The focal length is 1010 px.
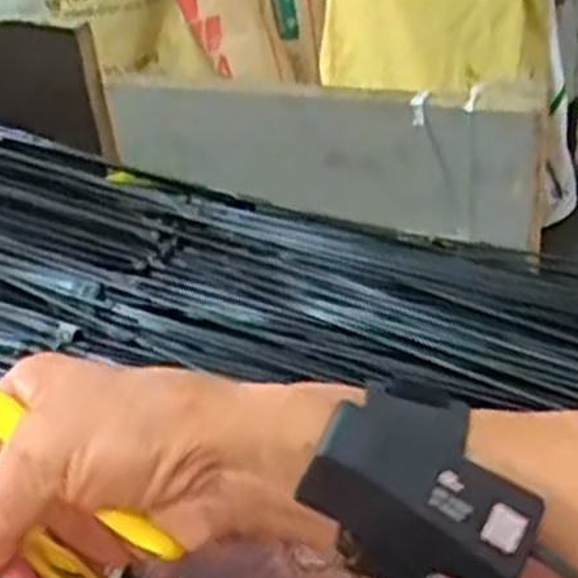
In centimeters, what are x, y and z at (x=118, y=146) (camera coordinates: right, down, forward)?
(-10.8, -9.0, 65.3)

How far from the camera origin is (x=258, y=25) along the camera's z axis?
5.089 ft

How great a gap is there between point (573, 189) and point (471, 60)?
0.341 meters

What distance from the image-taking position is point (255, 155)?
1.964 ft

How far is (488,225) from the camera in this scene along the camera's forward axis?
1.918 ft

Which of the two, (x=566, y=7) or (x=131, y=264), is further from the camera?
(x=566, y=7)

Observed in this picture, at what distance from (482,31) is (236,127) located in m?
0.876

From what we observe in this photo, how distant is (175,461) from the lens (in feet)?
1.050

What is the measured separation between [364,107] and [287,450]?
0.284 m

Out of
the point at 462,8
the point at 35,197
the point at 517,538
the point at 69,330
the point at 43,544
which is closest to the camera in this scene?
the point at 517,538

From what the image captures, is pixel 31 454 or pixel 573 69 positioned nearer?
pixel 31 454

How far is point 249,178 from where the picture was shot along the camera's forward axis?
1.990ft

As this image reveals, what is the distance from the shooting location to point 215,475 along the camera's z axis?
326 millimetres

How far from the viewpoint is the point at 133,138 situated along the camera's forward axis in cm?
63.9

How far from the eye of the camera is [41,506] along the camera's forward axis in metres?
0.320

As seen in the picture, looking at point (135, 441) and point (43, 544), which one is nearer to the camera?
point (135, 441)

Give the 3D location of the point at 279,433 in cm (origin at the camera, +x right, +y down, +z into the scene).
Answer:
(-0.3, 4.7, 32.9)

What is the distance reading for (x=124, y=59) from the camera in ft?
5.533

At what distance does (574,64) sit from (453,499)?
1.345m

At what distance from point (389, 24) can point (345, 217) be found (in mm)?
834

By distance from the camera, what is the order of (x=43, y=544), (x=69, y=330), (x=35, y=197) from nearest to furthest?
(x=43, y=544)
(x=69, y=330)
(x=35, y=197)

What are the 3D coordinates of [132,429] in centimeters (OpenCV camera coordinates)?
(-4.8, 4.4, 31.6)

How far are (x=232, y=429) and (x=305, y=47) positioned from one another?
4.259 ft
